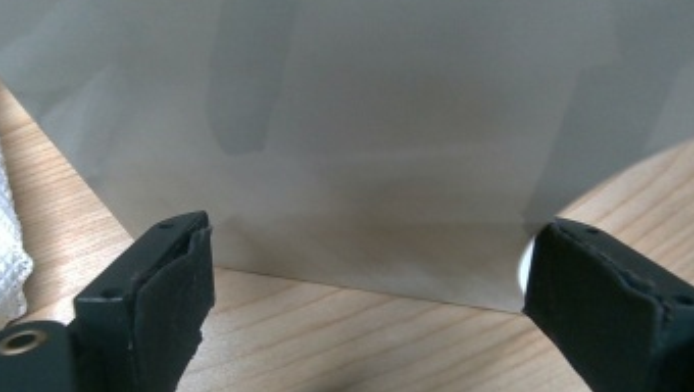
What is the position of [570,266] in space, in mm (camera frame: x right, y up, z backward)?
(42, -13, -84)

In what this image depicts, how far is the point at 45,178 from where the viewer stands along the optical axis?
162 millimetres

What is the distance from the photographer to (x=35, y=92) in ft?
0.284

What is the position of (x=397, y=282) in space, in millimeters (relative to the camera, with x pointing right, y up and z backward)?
(16, -28, -140)

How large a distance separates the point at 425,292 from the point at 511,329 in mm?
31

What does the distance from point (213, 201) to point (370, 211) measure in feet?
0.126

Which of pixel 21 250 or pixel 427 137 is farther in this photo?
pixel 21 250

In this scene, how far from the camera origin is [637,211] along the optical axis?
17.3 cm

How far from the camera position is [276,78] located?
73 millimetres

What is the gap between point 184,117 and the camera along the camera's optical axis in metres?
0.084

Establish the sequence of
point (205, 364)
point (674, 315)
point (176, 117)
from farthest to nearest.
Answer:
point (205, 364) > point (176, 117) > point (674, 315)

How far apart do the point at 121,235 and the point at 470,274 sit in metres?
0.118

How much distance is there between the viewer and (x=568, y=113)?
69 mm

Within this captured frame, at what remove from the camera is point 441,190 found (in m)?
0.087

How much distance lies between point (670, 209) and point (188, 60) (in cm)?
18.4

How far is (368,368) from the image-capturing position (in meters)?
0.135

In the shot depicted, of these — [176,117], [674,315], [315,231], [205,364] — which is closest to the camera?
[674,315]

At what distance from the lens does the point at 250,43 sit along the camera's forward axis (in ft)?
0.226

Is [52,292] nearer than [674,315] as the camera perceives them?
No

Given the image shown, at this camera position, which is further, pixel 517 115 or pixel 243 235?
pixel 243 235

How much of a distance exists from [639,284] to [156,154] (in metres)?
0.093

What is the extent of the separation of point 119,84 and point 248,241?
56 millimetres

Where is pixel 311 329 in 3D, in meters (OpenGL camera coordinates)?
(-0.012, -0.043, -0.140)
